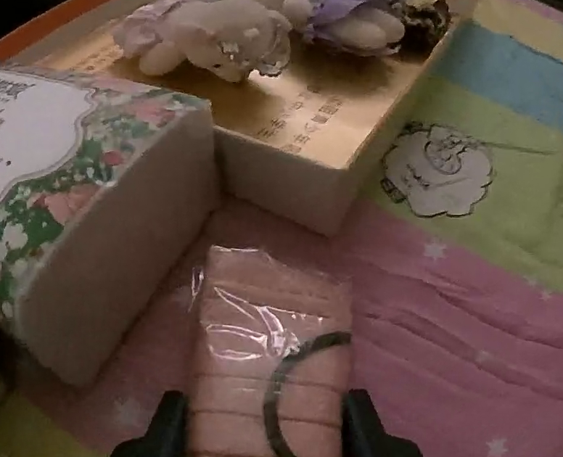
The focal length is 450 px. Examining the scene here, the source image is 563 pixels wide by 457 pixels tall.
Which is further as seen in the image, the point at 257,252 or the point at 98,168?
the point at 257,252

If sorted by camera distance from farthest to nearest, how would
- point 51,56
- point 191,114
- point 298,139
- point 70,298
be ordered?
point 51,56
point 298,139
point 191,114
point 70,298

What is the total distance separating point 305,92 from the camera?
0.725 ft

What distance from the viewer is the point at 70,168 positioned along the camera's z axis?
3.91 inches

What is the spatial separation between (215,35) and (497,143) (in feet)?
0.48

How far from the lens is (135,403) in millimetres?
119

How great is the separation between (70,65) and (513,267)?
26.2 cm

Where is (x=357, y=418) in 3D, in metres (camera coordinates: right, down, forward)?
(0.019, 0.046, 0.100)

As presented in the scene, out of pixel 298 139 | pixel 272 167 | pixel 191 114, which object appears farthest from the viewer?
pixel 298 139

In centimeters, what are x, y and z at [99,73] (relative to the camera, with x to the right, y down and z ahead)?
(-10.4, -9.3, 23.4)

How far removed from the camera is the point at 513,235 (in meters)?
0.17

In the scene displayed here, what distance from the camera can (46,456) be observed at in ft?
0.34

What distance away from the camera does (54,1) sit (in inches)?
63.54

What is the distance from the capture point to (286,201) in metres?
0.15

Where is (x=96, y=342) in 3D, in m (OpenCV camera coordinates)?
(-0.053, 0.031, 0.116)

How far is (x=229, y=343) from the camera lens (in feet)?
0.38

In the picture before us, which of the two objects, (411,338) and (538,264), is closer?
(411,338)

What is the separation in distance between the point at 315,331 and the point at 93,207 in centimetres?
6.7

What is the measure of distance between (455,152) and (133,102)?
150 mm

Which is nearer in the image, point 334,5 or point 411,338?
point 411,338

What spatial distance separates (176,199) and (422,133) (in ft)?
0.43

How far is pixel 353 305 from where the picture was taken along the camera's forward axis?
14.5 centimetres

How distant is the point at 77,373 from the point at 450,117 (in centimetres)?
20.8
